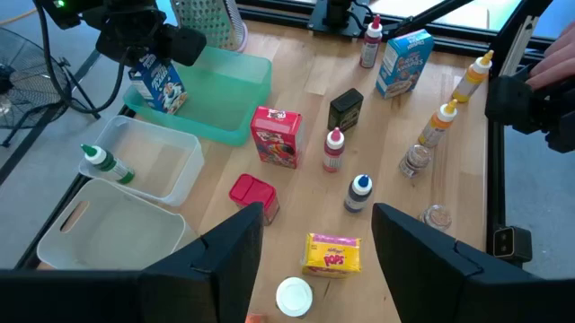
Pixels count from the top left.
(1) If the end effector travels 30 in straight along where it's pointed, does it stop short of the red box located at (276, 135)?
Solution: Nope.
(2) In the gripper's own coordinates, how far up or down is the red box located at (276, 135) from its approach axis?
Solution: Down by 2.3 in.
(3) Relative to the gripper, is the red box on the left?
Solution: Yep.
